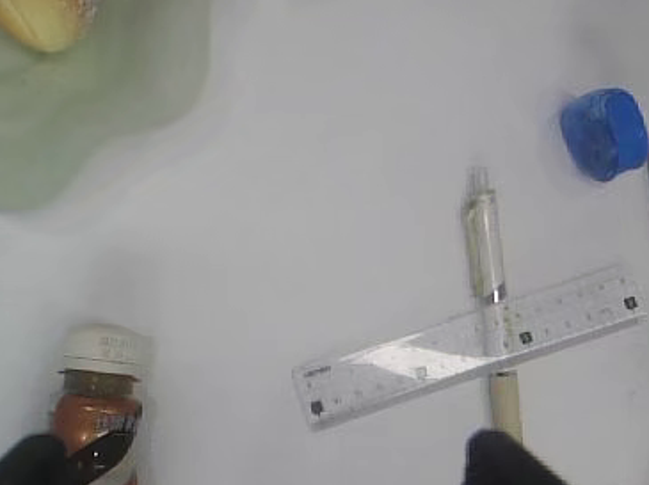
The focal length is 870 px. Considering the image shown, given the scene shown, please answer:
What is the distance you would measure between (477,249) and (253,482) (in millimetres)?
147

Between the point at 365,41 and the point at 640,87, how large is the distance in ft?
0.45

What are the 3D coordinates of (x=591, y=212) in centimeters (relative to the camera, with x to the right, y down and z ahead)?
(12.6, -1.4, 43.0)

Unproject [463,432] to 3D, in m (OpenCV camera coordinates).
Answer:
(0.063, 0.087, 0.407)

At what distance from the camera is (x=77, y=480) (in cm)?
32.2

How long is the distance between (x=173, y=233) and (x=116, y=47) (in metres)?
0.08

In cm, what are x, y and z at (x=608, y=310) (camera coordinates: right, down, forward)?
(13.2, 3.2, 42.1)

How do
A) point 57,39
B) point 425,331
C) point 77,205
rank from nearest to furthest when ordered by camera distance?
point 57,39 < point 77,205 < point 425,331

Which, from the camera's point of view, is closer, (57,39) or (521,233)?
(57,39)

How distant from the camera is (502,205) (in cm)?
42.0

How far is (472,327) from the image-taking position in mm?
407

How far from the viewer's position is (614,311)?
42.2cm

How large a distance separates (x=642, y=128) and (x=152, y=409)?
9.80 inches

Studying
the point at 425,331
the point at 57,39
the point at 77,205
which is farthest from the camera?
the point at 425,331

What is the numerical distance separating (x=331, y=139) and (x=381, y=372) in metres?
0.11

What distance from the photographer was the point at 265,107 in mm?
398

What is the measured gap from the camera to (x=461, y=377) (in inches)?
15.93

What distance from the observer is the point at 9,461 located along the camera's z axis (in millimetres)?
104

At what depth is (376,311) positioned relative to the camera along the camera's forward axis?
40.2 cm

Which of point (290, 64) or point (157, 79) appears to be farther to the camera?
point (290, 64)

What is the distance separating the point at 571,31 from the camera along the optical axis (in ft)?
1.43

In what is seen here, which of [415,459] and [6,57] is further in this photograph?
[415,459]

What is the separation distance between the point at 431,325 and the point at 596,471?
0.10m
